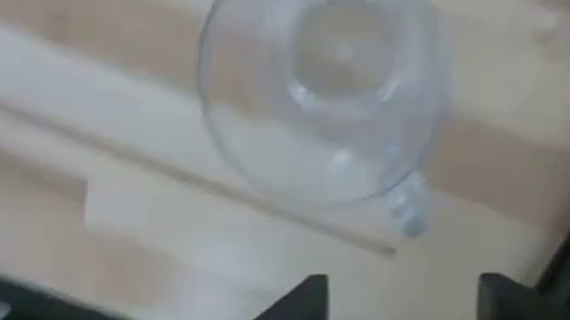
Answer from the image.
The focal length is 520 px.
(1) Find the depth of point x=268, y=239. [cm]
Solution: 27.6 centimeters.
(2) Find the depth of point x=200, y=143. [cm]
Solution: 26.4 centimeters.
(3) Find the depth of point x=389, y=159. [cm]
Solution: 24.8 centimeters.
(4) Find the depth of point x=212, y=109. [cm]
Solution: 25.6 centimeters.
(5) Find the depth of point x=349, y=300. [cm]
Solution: 28.1 centimeters.
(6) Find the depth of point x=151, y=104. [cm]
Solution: 26.1 centimeters.
